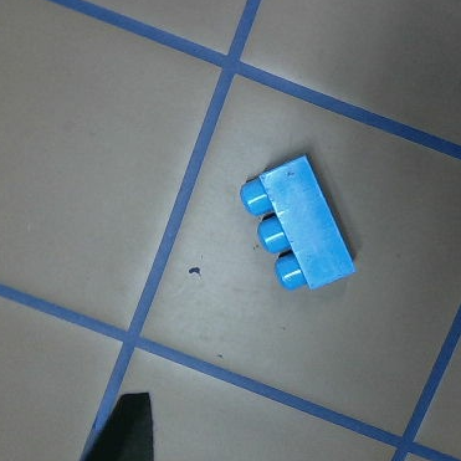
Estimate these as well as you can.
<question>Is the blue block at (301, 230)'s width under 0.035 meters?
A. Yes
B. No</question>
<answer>B</answer>
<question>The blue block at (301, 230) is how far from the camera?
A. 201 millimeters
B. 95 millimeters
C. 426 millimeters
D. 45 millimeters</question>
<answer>C</answer>
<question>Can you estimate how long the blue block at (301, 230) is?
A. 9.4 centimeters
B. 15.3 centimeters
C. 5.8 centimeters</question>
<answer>A</answer>
